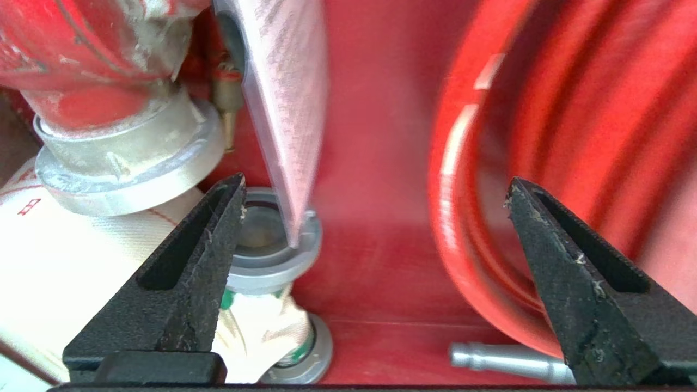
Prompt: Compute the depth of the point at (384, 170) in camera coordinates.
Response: It's roughly 12.4 in from the lens.

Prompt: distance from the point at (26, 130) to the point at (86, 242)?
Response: I get 6.6 in.

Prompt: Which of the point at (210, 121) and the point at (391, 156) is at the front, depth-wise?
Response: The closer one is the point at (210, 121).

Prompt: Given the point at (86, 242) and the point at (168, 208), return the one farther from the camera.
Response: The point at (168, 208) is deeper.

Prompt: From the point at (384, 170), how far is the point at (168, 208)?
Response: 7.1 in or so.

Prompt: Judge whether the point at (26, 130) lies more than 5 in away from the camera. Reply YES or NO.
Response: YES.

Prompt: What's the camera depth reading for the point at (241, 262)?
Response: The depth is 10.8 in.

